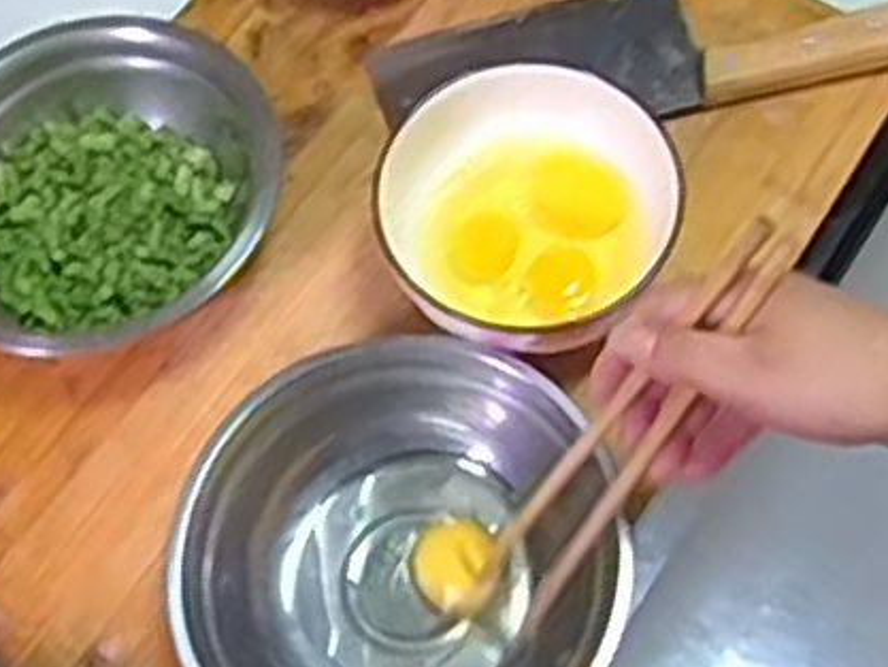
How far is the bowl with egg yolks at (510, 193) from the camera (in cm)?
66.0
